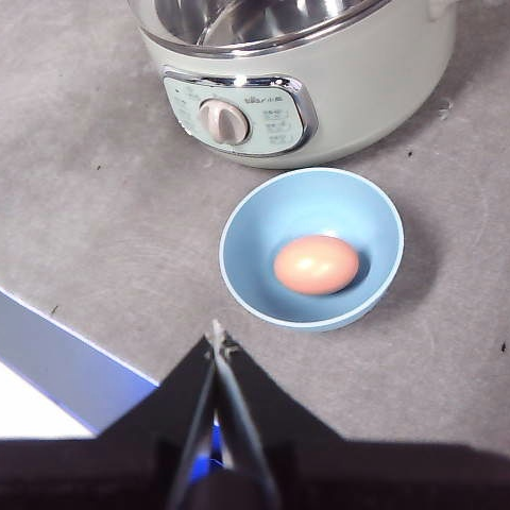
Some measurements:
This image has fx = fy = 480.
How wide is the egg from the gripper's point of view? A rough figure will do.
4 cm.

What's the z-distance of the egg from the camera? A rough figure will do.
33 cm.

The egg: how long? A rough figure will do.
6 cm.

